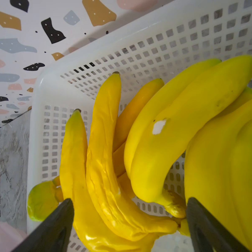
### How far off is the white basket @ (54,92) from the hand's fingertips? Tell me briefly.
Around 0.216 m, I'd say.

